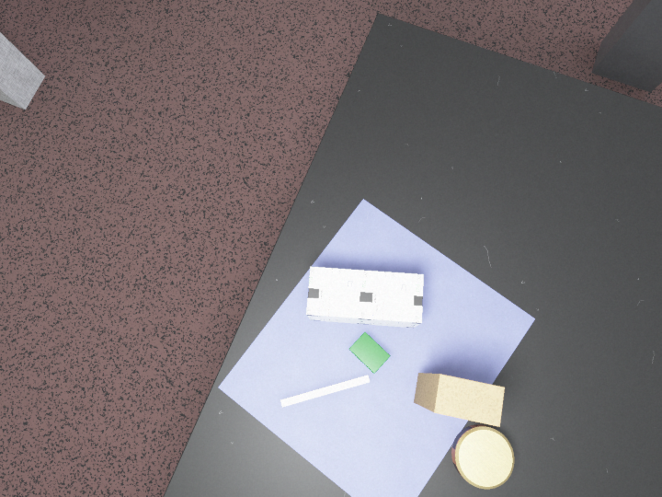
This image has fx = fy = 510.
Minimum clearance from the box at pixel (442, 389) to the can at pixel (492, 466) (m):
0.019 meters
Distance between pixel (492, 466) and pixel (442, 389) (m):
0.213 meters
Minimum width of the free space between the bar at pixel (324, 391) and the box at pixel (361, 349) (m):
0.008 meters
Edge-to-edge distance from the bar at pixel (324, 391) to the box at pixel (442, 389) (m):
0.072 meters
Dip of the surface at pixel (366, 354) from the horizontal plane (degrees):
0 deg
